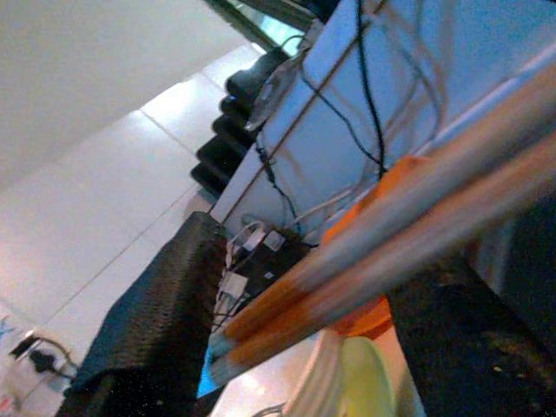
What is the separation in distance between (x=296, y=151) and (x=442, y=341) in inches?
20.79

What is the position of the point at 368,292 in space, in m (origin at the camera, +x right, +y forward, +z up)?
(0.019, 0.068, -0.018)

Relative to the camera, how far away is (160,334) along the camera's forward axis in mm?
60

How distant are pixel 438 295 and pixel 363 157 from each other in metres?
0.455

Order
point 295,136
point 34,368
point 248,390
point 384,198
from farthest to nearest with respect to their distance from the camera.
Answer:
point 34,368 > point 295,136 > point 248,390 > point 384,198

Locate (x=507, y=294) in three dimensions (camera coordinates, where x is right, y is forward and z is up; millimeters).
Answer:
(165, 240, -67)

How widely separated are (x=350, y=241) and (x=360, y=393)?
0.247 m

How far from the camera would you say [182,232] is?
8.8 cm

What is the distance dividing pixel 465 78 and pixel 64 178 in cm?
84.5

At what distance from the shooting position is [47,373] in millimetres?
660

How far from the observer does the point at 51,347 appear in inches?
26.60

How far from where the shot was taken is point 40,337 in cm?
68.0

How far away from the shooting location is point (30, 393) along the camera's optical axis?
2.108ft

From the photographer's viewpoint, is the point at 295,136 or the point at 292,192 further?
the point at 292,192

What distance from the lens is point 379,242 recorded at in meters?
0.067

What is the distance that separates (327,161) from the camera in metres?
0.559

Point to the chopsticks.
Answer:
(392, 244)
